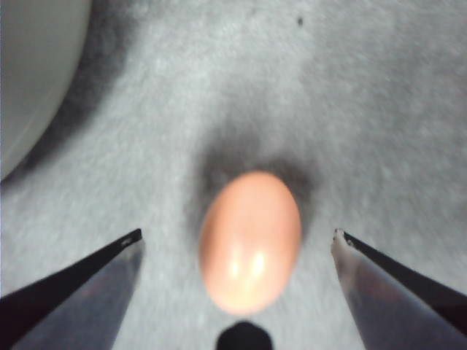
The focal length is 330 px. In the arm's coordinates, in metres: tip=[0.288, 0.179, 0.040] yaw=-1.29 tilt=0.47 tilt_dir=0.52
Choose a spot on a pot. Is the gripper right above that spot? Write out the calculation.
Pot: pixel (33, 73)
Spot straight below the gripper: (239, 237)
Error right in the picture ~ -0.080 m
Error up in the picture ~ 0.064 m
Picture right, in the arm's axes = (cos(yaw), sin(yaw)) = (cos(-1.29), sin(-1.29)) = (0.277, -0.961)
Picture up, in the arm's axes = (-sin(yaw), cos(yaw)) = (0.961, 0.277)
Move = error right * picture right + error up * picture up = -0.080 * (0.277, -0.961) + 0.064 * (0.961, 0.277) = (0.039, 0.095) m
Target = tip + move = (0.288, 0.179) + (0.039, 0.095) = (0.327, 0.274) m
Length of the move = sqrt(0.039**2 + 0.095**2) = 0.103 m
Lined up (within 0.02 m)? 0.103 >= 0.02, so no
